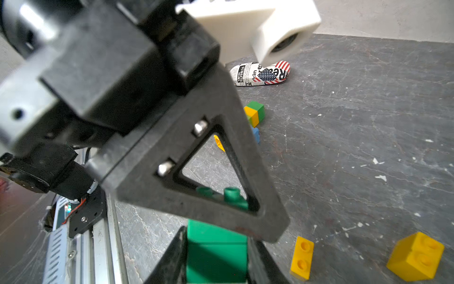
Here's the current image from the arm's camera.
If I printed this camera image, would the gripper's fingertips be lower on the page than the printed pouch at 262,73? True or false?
true
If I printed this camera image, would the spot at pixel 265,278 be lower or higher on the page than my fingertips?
lower
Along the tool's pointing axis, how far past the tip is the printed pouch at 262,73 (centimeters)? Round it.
36
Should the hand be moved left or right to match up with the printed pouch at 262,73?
right
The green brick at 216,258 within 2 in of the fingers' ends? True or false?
true
